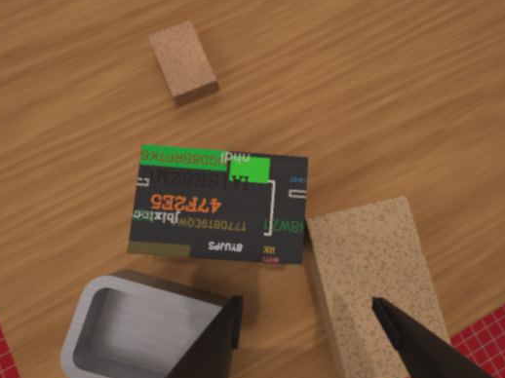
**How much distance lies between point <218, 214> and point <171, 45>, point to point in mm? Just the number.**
155

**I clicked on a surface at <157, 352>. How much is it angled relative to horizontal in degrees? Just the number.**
0

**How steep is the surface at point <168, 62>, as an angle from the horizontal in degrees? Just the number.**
0

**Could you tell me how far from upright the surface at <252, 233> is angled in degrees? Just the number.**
90

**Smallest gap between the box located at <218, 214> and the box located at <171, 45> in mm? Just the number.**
52

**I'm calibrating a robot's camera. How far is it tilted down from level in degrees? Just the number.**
83

